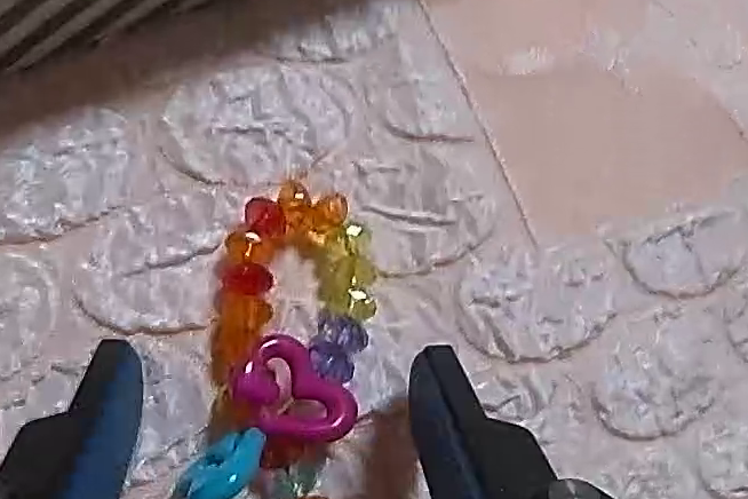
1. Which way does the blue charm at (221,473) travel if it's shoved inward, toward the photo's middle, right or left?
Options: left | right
right
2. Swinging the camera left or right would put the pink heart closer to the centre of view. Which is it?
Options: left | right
left
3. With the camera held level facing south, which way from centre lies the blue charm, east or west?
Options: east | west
east
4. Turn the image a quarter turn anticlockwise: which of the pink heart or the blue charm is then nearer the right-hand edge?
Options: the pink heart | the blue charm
the blue charm
